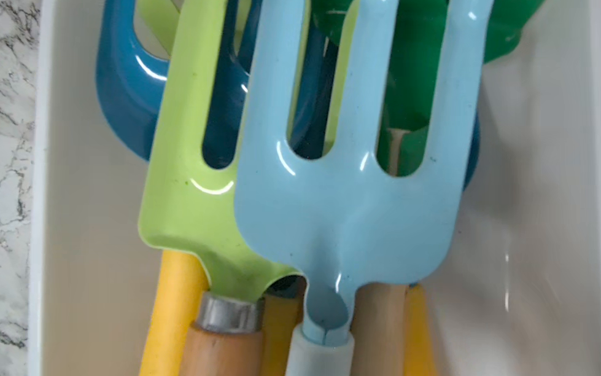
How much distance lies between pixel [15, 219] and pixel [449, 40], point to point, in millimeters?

That's roughly 224 mm.

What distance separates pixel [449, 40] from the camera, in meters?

The depth is 0.106 m.

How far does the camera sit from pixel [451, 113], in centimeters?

Its depth is about 10.5 cm.

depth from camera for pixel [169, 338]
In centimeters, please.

12.3 cm.

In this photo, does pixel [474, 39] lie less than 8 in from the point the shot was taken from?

Yes

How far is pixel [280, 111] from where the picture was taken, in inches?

4.3 in.

